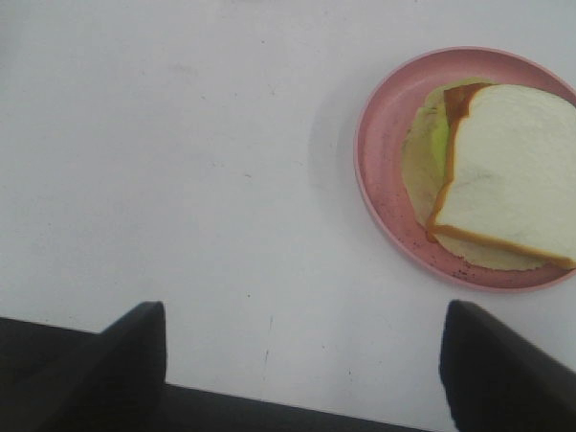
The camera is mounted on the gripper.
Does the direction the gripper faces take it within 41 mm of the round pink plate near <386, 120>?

no

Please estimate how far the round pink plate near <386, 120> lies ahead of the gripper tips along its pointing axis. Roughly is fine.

roughly 303 mm

